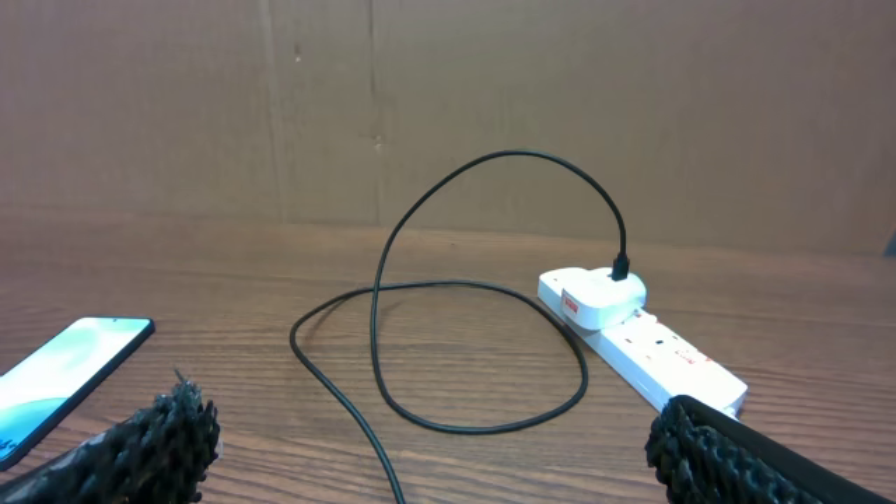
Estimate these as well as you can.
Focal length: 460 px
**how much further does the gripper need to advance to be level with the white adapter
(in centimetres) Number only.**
25.3

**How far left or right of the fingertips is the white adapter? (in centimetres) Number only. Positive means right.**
12.4

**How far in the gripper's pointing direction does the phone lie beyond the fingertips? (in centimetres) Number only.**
20.3

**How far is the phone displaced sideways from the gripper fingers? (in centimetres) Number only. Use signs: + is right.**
-30.7

